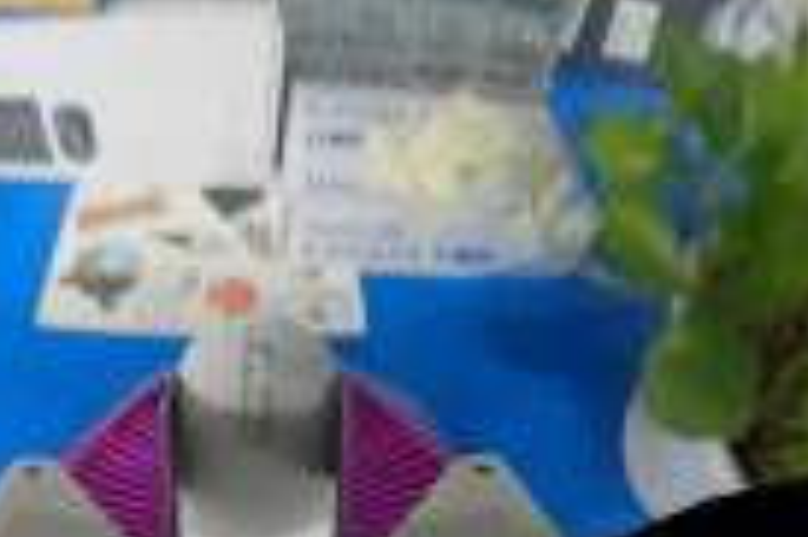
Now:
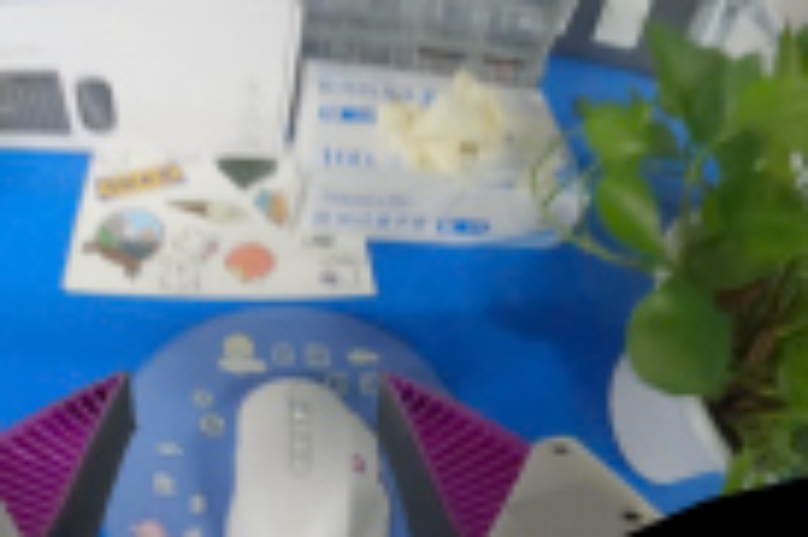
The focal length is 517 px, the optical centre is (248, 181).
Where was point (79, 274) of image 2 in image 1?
[54, 309]
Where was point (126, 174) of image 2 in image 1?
[108, 204]
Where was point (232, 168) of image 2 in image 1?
[218, 197]
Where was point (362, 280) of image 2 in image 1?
[353, 316]
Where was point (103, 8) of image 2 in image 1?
[78, 32]
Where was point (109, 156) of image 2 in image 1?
[91, 185]
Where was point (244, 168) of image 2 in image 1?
[230, 197]
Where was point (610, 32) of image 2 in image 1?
[620, 44]
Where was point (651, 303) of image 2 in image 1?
[668, 338]
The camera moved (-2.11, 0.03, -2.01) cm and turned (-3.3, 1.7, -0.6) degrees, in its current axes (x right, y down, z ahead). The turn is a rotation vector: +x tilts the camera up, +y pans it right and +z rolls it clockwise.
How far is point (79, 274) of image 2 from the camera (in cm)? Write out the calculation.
Same point in image 1: (54, 309)
Lens distortion: too large to triangulate
Depth ~ 33.1 cm
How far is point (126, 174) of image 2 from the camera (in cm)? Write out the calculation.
Same point in image 1: (108, 204)
Lens distortion: small
Corrected for the turn = (108, 204) rotated by (3.3, -1.7, 0.6) degrees = (91, 173)
Disparity in x = 91 - 126 = -35 px
Pixels from centre = 91 - 248 = -157 px
Depth = (focal length * move right - pixels from centre * move ahead) / disparity = (517 * (-2.11) - (-157) * (-2.01)) / (-35) = (-1090.87 - 315.57) / (-35) = -1406.44 / (-35) = 40.2 cm
